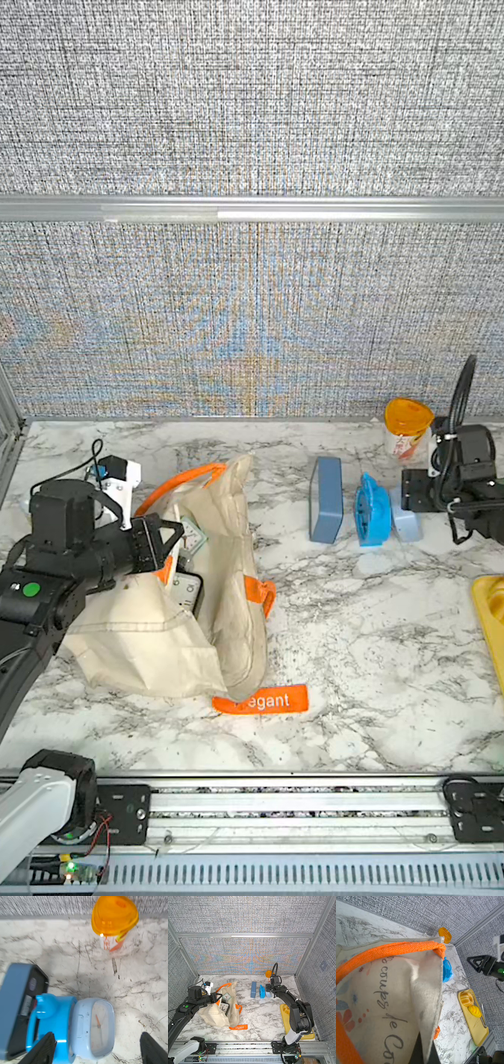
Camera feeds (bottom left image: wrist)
**How wide should I open the fingers to get around the orange-lidded cup @ (114, 915) (inches)? Roughly is fine.**
3in, roughly.

**how far away is the pale blue clock @ (92, 1025) from the camera in this shot
Answer in inches. Roughly is fine.**
It's roughly 8in from the lens.

